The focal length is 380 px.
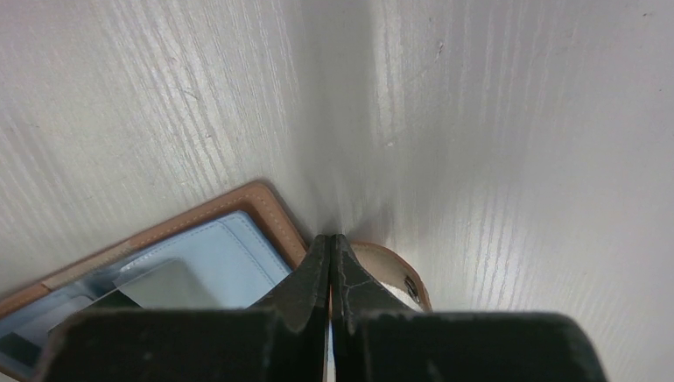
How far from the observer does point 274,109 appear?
0.12 meters

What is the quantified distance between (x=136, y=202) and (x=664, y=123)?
186mm

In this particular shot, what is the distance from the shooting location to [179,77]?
0.11 meters

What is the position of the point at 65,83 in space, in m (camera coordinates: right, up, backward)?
(-0.078, 0.031, -0.108)

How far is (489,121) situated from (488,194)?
0.03 metres

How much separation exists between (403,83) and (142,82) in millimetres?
77

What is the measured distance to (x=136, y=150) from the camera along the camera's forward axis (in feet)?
0.40

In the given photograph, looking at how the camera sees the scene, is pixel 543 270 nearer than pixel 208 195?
No

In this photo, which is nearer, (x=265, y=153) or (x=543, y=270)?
(x=265, y=153)

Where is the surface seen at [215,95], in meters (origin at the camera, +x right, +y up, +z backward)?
(-0.036, 0.029, -0.113)

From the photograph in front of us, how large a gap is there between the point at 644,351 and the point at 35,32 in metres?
0.31

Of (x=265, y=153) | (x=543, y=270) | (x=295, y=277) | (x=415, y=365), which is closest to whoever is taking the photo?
(x=415, y=365)

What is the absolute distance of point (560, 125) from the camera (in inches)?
5.08

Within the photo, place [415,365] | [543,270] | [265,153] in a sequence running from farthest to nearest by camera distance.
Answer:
[543,270] → [265,153] → [415,365]

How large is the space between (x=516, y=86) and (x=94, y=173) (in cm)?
13.9

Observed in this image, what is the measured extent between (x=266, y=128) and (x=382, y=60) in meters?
0.04

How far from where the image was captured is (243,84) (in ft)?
0.37

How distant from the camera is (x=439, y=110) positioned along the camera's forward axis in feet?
0.40

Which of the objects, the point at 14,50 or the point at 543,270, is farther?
the point at 543,270

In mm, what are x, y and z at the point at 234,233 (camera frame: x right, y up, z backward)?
(-38, -16, -139)

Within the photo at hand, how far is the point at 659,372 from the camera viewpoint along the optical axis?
0.757ft

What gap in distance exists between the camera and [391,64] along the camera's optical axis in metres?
0.11

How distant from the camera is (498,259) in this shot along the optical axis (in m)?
0.16
